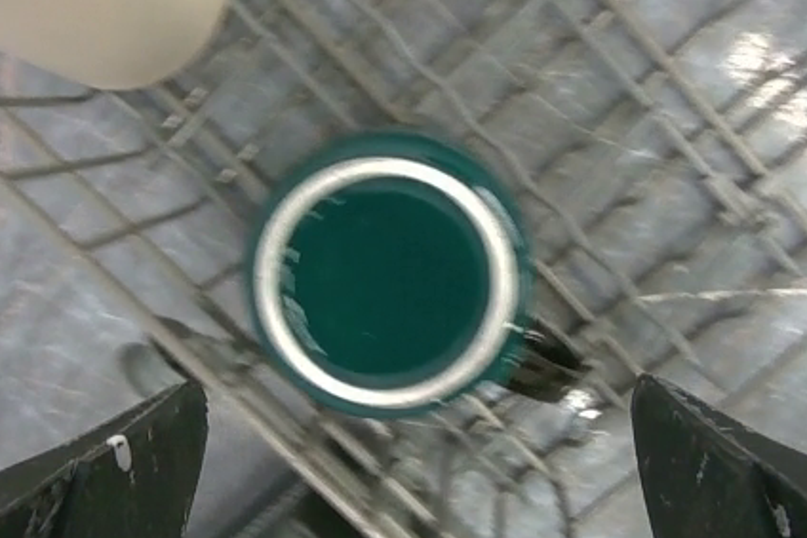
> Suppose a robot drags the dish rack at (701, 54) a little to the left. Relative to the image, is that toward the centre or away from the centre?
[A] away from the centre
[B] toward the centre
[B] toward the centre
> If the dish rack at (701, 54) swapped spots with whatever lies at the centre of the frame, would the centre item head left or right?
[A] right
[B] left
[A] right
